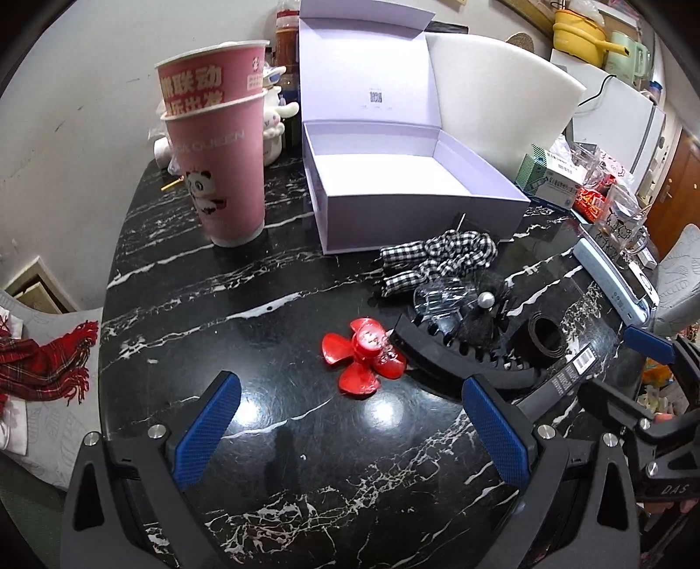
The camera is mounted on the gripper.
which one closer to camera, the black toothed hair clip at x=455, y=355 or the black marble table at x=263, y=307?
The black toothed hair clip.

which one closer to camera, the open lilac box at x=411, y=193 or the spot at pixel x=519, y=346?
The spot at pixel x=519, y=346.

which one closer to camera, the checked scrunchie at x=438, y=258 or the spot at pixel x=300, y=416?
The spot at pixel x=300, y=416.

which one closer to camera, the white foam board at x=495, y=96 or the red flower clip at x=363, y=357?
The red flower clip.

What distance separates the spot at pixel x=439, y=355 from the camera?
Approx. 0.156 m.

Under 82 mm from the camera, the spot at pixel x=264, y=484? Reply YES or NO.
NO.

